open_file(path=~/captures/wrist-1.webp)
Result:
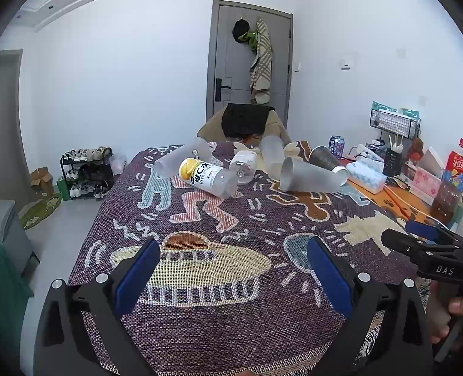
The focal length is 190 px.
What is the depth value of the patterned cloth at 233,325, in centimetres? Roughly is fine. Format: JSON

{"estimate_cm": 16}

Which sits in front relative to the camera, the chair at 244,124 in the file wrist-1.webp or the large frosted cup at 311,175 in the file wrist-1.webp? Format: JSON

{"estimate": "large frosted cup"}

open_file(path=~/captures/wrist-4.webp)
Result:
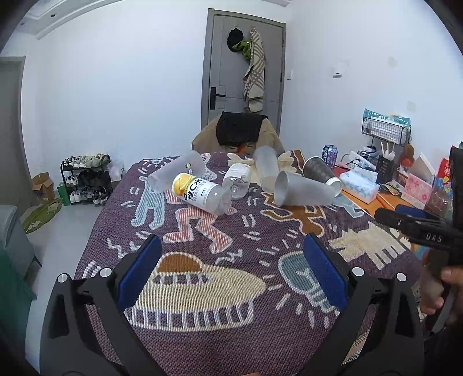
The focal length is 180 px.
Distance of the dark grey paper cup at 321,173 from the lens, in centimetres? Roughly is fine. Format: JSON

{"estimate_cm": 48}

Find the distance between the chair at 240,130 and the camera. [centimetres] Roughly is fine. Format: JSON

{"estimate_cm": 109}

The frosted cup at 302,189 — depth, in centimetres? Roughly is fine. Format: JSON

{"estimate_cm": 39}

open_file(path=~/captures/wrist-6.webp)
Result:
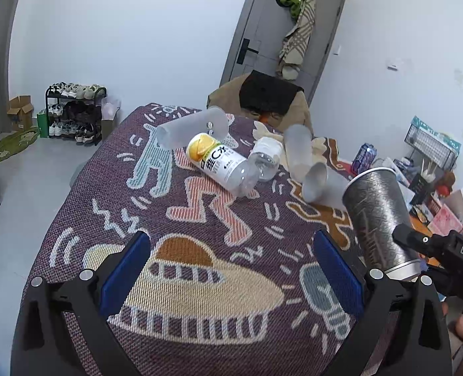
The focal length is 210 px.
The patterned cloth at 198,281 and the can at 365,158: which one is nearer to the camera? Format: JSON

{"estimate": "patterned cloth"}

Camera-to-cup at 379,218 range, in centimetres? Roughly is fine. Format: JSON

{"estimate_cm": 18}

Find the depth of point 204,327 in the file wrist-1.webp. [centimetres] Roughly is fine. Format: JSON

{"estimate_cm": 16}

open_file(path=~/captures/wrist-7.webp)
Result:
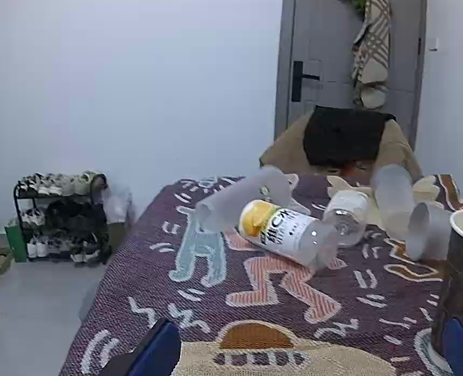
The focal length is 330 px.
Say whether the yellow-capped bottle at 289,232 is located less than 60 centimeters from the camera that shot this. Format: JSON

{"estimate": true}

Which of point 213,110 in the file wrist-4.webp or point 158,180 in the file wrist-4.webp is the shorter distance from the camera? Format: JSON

{"estimate": "point 158,180 in the file wrist-4.webp"}

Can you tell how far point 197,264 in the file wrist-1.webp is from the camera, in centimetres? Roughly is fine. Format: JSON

{"estimate_cm": 24}

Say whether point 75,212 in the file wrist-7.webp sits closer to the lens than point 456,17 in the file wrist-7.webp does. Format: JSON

{"estimate": false}

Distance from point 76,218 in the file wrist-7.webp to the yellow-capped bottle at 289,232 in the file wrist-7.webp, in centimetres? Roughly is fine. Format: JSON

{"estimate_cm": 178}

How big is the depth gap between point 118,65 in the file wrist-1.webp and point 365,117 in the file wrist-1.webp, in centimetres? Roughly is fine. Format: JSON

{"estimate_cm": 37}

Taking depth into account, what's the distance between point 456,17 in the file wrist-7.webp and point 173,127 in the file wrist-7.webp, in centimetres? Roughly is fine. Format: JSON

{"estimate_cm": 170}

